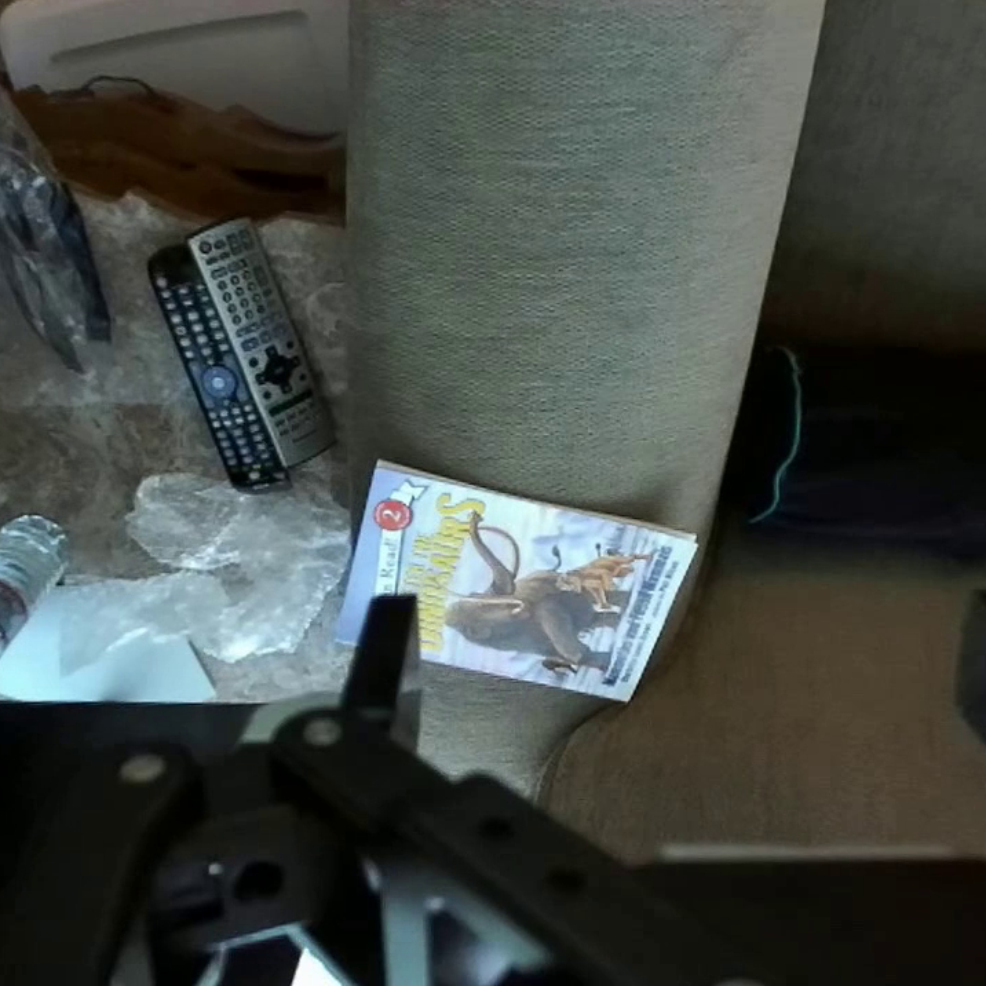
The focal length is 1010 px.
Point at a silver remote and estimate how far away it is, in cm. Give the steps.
Position in the image: (227, 251)
Edge pixels: (216, 225), (311, 456)
Size in pixels = sqrt((311 - 216)^2 + (456 - 225)^2) = 250 px
True size: about 19.3 cm
Depth = focal length * true size / size in pixels = 1010 * 19.3 / 250 = 78.0 cm
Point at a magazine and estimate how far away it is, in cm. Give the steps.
Position in the image: (546, 581)
Edge pixels: (356, 550), (664, 622)
Size in pixels = sqrt((664 - 356)^2 + (622 - 550)^2) = 316 px
True size: about 23.5 cm
Depth = focal length * true size / size in pixels = 1010 * 23.5 / 316 = 75.1 cm
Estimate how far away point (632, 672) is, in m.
0.784
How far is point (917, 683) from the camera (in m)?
0.808
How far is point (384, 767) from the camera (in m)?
0.108
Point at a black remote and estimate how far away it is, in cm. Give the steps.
Position in the image: (185, 302)
Edge pixels: (162, 249), (263, 489)
Size in pixels = sqrt((263 - 162)^2 + (489 - 249)^2) = 260 px
True size: about 20.3 cm
Depth = focal length * true size / size in pixels = 1010 * 20.3 / 260 = 78.9 cm
